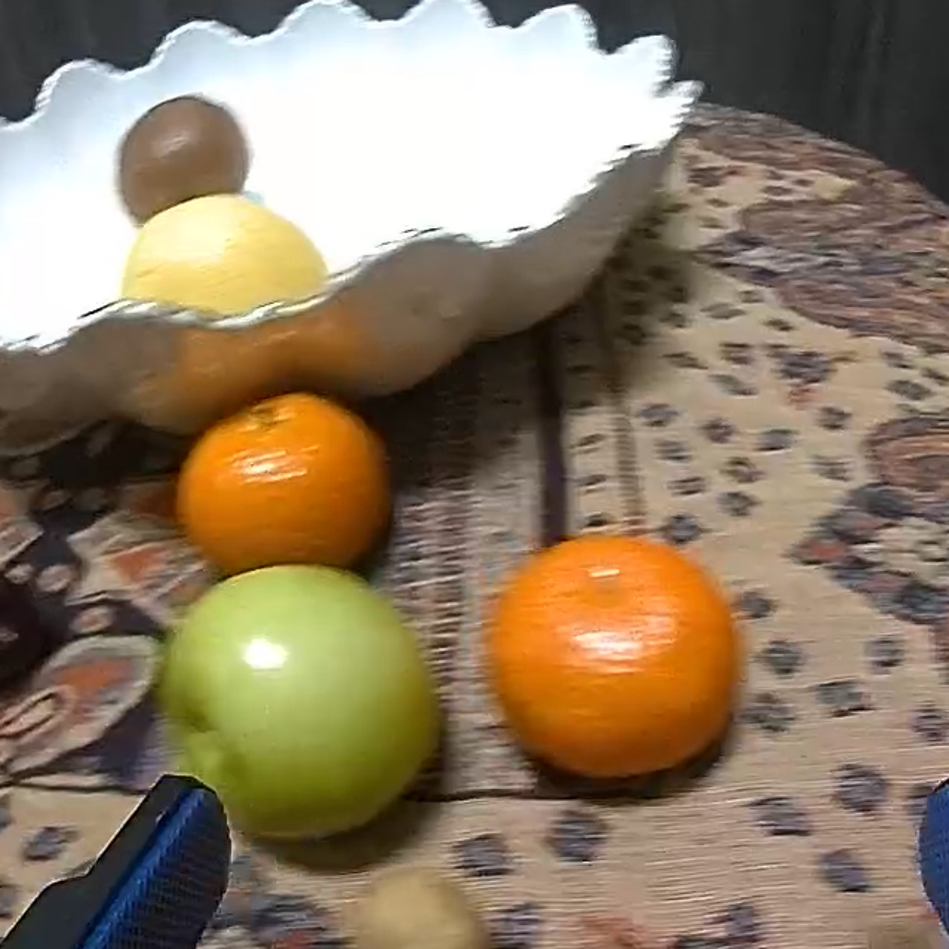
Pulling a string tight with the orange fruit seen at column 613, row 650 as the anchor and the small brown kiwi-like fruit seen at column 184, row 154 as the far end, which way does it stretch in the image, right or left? Left.
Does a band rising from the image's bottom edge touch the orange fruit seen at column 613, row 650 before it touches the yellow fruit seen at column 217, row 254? Yes.
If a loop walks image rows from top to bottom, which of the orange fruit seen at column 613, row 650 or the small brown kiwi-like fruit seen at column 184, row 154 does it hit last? The orange fruit.
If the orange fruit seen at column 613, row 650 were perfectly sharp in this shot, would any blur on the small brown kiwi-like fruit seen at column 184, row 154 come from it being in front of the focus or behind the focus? Behind the focus.
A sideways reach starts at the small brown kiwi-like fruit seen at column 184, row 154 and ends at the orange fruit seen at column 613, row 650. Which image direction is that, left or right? Right.
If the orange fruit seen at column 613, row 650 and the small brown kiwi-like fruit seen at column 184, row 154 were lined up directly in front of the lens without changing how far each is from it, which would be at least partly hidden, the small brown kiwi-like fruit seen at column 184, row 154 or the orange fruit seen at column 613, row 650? The small brown kiwi-like fruit.
